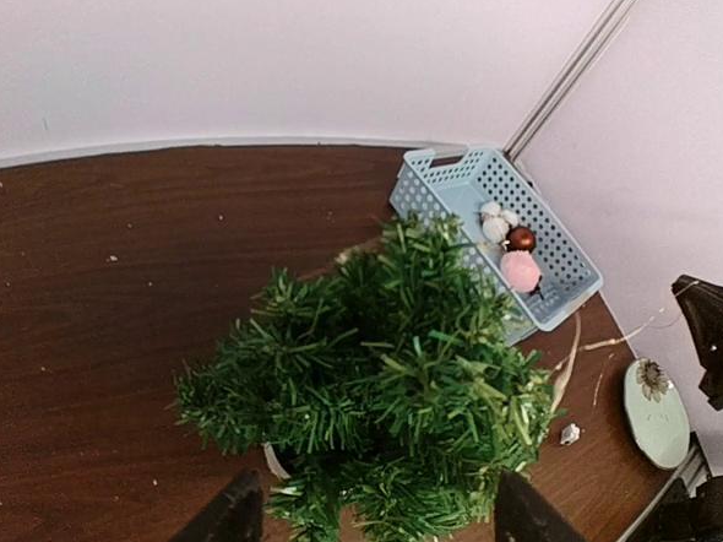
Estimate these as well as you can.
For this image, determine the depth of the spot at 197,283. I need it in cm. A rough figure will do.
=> It's about 42 centimeters away.
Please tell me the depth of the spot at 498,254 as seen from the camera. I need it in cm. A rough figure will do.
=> 61 centimeters or so.
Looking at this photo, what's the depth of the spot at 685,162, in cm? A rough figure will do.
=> That's 54 centimeters.
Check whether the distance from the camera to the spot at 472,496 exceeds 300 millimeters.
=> No
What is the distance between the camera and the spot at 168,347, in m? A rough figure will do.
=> That's 0.37 meters.
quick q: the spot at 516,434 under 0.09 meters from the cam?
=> No
